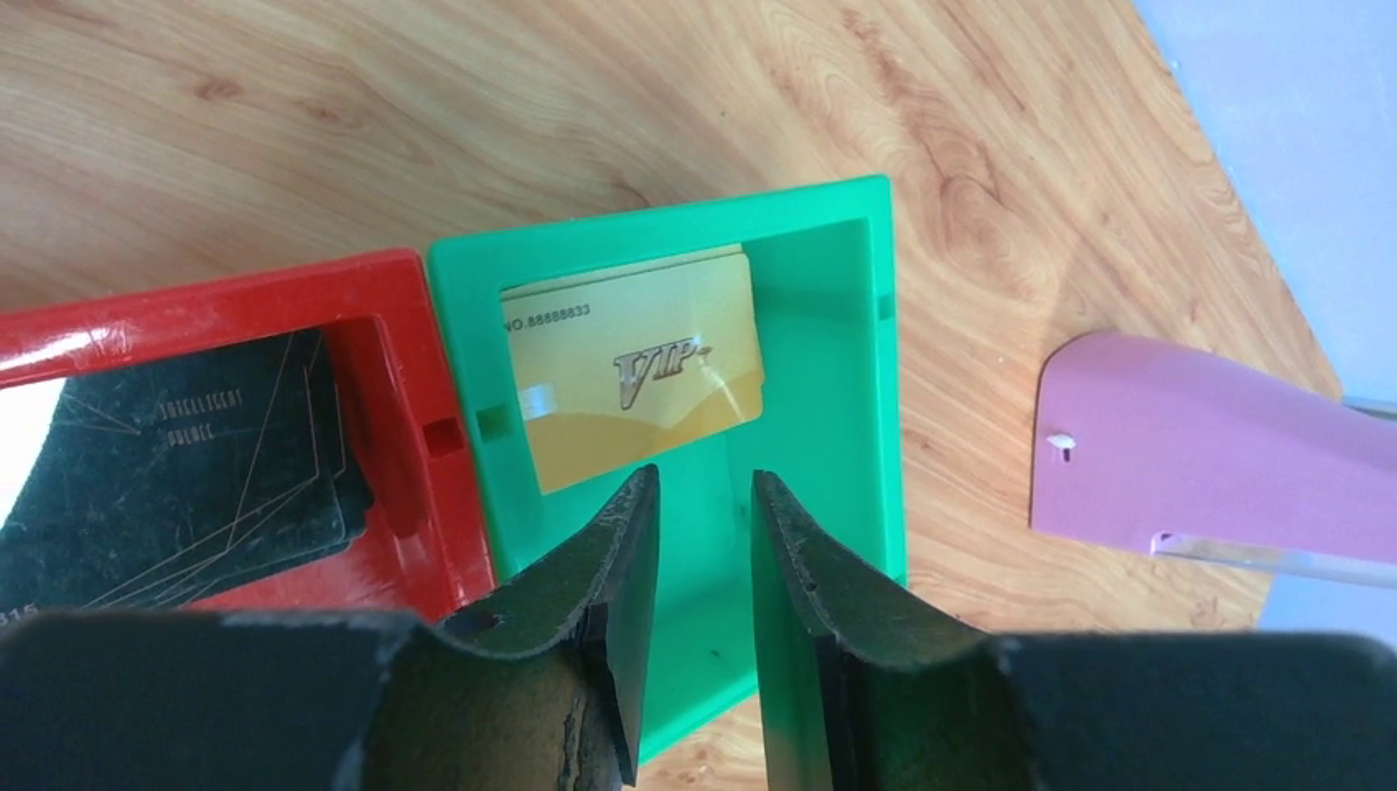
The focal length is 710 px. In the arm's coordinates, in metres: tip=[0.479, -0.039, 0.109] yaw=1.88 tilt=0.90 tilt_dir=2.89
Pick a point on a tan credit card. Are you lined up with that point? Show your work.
Tan credit card: at (633, 336)
Where the gripper would land if it went straight down: (579, 432)
Gap right in the picture ≈ 0.016 m
Gap up in the picture ≈ 0.026 m
Picture right, in the arm's axes = (cos(yaw), sin(yaw)) = (cos(1.88), sin(1.88)) = (-0.304, 0.953)
Picture up, in the arm's axes = (-sin(yaw), cos(yaw)) = (-0.953, -0.304)
Move = gap right * picture right + gap up * picture up = 0.016 * (-0.304, 0.953) + 0.026 * (-0.953, -0.304) = (-0.030, 0.007) m
Goal = tip + move = (0.479, -0.039) + (-0.030, 0.007) = (0.449, -0.032) m
Length of the move = sqrt((-0.030)^2 + 0.007^2) = 0.031 m
Lined up (within 0.02 m)? 0.031 >= 0.02, so no
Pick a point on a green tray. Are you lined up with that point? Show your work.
Green tray: at (812, 325)
Where the gripper would land if it went straight down: (579, 432)
Gap right in the picture ≈ 0.064 m
Gap up in the picture ≈ 0.030 m
Picture right, in the arm's axes = (cos(yaw), sin(yaw)) = (cos(1.88), sin(1.88)) = (-0.304, 0.953)
Picture up, in the arm's axes = (-sin(yaw), cos(yaw)) = (-0.953, -0.304)
Move = gap right * picture right + gap up * picture up = 0.064 * (-0.304, 0.953) + 0.030 * (-0.953, -0.304) = (-0.048, 0.052) m
Goal = tip + move = (0.479, -0.039) + (-0.048, 0.052) = (0.431, 0.013) m
Length of the move = sqrt((-0.048)^2 + 0.052^2) = 0.071 m
Lined up (within 0.02 m)? 0.071 >= 0.02, so no
